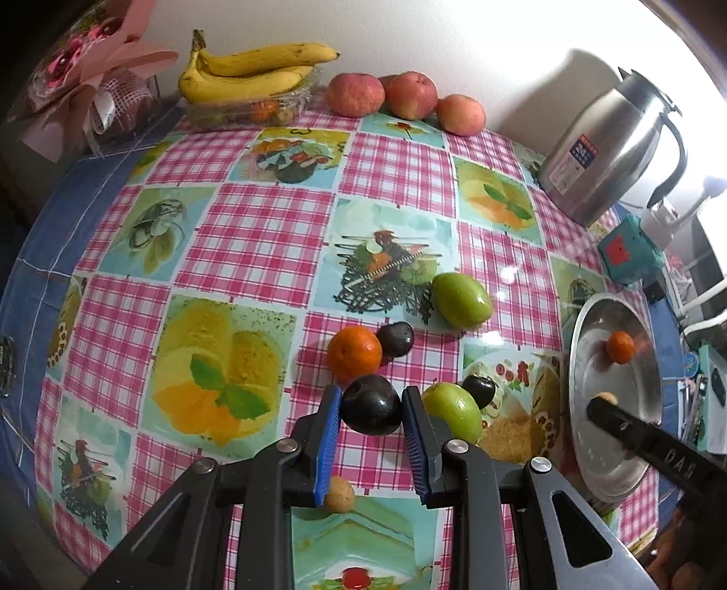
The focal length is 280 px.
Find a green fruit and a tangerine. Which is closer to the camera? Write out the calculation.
Green fruit: at (460, 297), depth ≈ 19.8 cm
Tangerine: at (354, 349), depth ≈ 17.5 cm
Comparison: 17.5 < 19.8
Answer: tangerine
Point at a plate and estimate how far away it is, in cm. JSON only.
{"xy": [589, 380], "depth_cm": 22.9}
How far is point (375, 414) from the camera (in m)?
0.11
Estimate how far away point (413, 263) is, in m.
0.24
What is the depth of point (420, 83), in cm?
28.6
